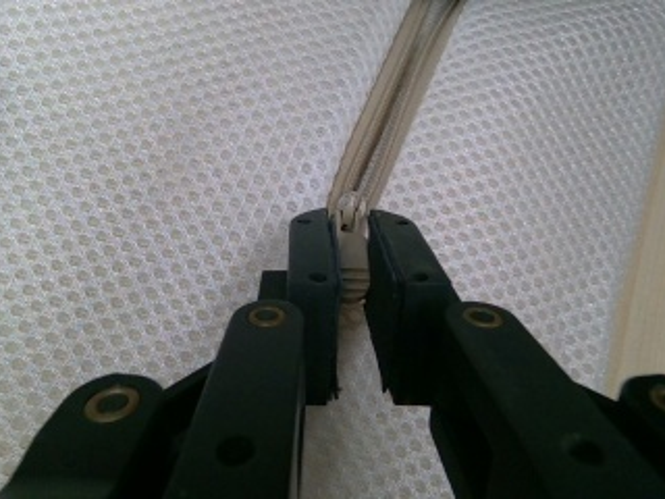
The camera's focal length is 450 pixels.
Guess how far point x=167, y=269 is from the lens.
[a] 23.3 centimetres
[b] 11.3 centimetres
b

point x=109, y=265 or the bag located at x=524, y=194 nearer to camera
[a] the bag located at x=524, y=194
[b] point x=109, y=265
b

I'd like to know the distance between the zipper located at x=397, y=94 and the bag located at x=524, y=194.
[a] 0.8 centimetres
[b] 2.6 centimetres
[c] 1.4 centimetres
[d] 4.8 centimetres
d

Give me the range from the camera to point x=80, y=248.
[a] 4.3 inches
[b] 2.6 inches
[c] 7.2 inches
a

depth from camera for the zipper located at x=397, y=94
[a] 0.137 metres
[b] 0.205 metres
a

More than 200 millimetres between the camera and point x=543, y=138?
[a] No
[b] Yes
a

